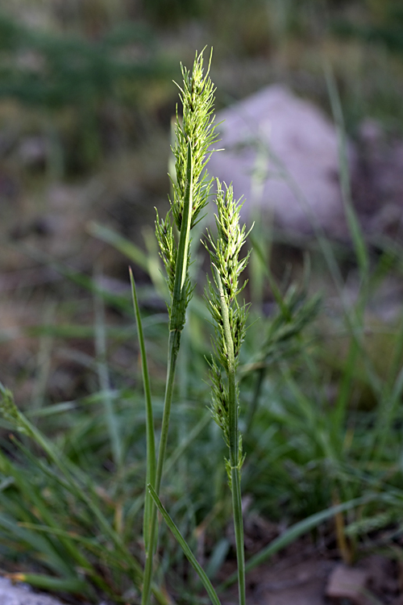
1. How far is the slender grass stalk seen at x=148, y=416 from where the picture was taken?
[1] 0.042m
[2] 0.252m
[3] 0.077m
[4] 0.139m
[2]
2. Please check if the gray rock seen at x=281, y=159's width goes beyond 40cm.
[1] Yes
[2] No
[2]
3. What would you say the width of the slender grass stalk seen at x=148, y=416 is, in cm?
0.3cm
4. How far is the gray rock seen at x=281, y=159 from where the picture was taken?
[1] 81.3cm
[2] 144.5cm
[1]
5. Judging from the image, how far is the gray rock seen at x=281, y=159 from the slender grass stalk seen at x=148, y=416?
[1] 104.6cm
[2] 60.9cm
[2]
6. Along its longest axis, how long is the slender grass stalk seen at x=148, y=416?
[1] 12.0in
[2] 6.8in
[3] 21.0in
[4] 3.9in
[4]
